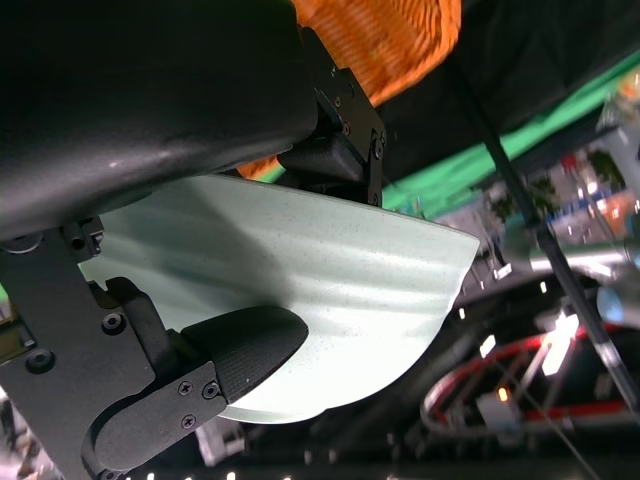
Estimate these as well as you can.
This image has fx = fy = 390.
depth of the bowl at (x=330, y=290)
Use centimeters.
11.1 centimeters
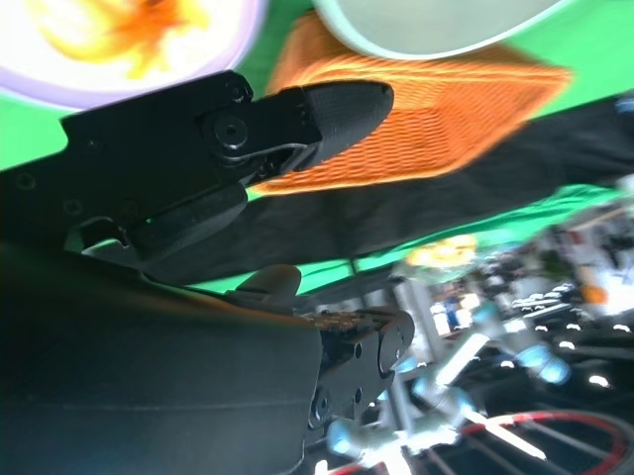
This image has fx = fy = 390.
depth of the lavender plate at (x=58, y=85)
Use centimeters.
27.7 centimeters
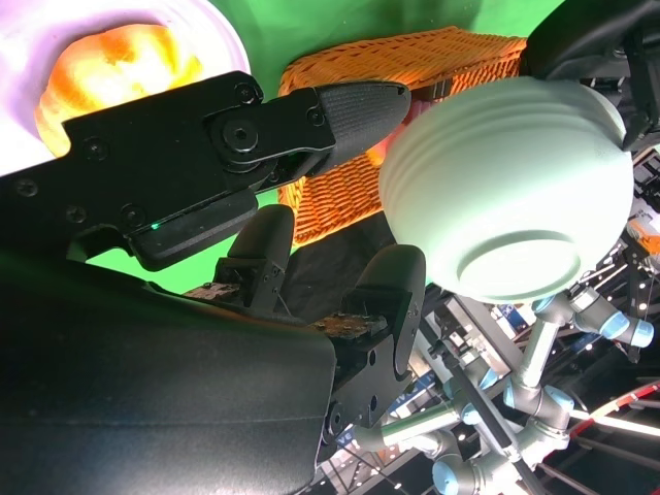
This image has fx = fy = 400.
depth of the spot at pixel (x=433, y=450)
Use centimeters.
150.2 centimeters
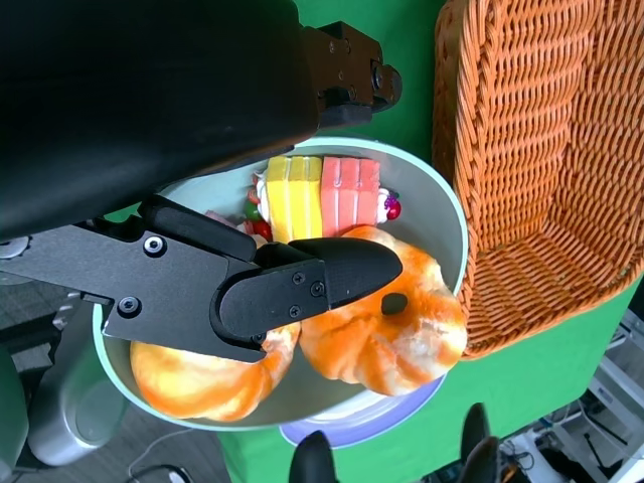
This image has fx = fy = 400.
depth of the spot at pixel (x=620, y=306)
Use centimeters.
56.9 centimeters
